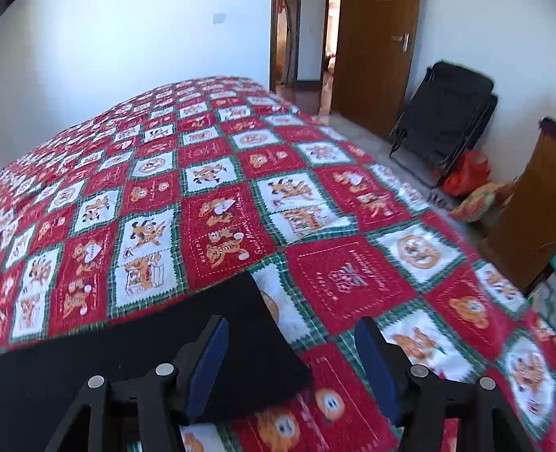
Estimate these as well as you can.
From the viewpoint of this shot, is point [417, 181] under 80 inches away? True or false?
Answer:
true
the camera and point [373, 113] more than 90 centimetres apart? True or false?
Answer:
true
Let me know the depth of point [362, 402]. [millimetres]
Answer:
130 millimetres
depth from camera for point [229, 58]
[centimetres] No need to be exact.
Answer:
174 centimetres
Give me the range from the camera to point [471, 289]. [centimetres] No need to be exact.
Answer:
19 centimetres
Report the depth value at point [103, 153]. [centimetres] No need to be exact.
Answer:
48 centimetres
